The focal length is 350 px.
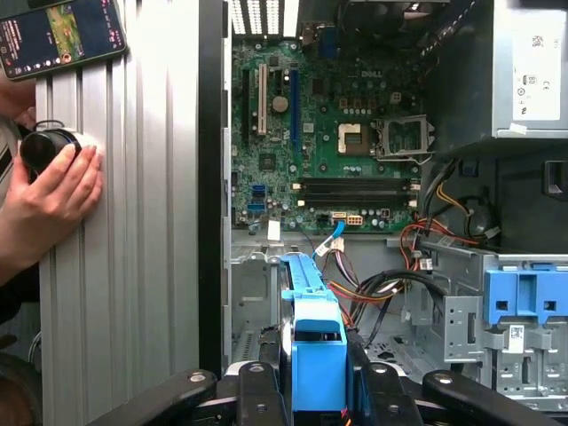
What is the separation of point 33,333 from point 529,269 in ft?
4.151

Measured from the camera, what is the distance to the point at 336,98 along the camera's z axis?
448 millimetres

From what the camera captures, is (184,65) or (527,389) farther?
(184,65)

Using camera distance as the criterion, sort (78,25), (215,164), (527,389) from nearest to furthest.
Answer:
(215,164) → (527,389) → (78,25)

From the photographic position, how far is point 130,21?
0.458 meters

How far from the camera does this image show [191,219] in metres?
0.466

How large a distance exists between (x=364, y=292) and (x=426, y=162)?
19.3 centimetres

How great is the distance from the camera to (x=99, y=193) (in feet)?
1.499

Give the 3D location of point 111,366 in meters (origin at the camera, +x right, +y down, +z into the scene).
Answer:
(-0.233, 0.200, 0.469)

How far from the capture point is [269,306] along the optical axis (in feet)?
1.533

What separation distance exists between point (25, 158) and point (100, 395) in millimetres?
321

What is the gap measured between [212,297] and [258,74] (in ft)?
0.936

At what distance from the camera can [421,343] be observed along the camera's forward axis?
447mm

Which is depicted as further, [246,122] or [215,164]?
[246,122]

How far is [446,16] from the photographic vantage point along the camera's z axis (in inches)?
14.78

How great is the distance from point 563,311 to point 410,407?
303mm

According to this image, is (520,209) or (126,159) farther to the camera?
(126,159)

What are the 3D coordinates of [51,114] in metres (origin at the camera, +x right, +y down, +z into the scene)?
(-0.309, -0.138, 0.463)

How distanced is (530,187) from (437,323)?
188 millimetres

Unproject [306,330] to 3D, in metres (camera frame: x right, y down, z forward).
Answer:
(0.009, 0.045, 0.140)

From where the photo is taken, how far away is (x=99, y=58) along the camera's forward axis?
0.450 metres

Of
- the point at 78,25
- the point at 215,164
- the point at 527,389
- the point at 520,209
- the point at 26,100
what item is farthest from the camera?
the point at 26,100

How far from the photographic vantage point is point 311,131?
1.469ft
